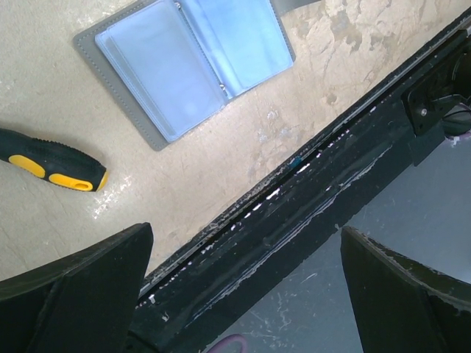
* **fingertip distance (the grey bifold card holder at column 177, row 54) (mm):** 171
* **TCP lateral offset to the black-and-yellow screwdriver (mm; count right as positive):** -136
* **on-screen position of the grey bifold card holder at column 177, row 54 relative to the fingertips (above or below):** above
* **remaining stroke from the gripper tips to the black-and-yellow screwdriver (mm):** 77
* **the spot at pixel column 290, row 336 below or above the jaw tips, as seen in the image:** below
